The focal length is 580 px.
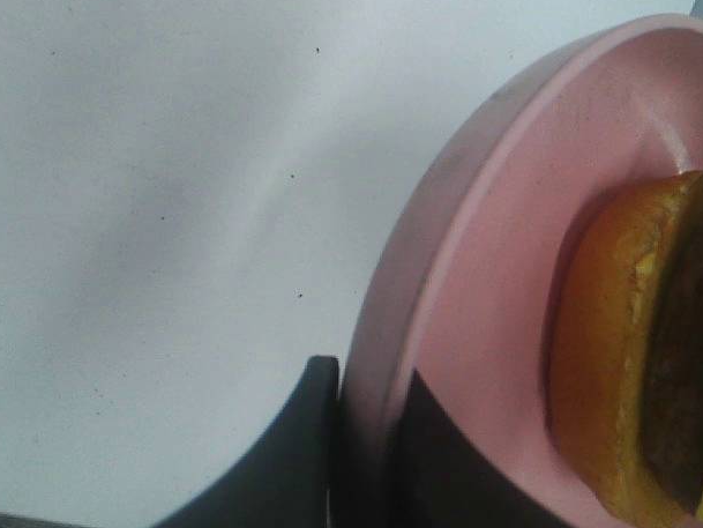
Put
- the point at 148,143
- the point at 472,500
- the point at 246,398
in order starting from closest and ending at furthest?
1. the point at 472,500
2. the point at 148,143
3. the point at 246,398

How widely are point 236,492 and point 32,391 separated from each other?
0.166m

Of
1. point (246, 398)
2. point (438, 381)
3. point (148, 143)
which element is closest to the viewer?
point (438, 381)

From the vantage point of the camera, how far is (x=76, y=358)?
0.213 m

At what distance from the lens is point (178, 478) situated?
244mm

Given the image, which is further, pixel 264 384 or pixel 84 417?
pixel 264 384

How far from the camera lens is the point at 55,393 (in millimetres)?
211

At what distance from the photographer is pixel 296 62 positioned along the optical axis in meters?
0.248

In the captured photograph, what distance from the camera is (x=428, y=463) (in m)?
0.078

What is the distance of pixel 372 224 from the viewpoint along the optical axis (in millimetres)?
284

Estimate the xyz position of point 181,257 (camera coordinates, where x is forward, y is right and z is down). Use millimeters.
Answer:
(230, -67, -3)

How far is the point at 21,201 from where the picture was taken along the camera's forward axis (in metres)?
0.196

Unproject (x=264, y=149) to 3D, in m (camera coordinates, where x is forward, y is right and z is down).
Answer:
(0.245, -0.037, -0.049)

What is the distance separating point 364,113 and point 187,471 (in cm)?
17.6

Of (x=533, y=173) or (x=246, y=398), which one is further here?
(x=246, y=398)

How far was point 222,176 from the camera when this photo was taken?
23.6 centimetres

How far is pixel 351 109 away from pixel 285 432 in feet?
0.671

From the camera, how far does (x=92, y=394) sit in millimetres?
218

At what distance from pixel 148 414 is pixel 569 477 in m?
0.157

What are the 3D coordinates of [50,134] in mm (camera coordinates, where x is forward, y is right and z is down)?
(198, -102, -44)

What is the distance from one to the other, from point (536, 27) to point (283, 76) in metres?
0.176

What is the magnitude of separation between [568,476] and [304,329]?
0.138m

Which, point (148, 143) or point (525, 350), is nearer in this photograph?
point (525, 350)
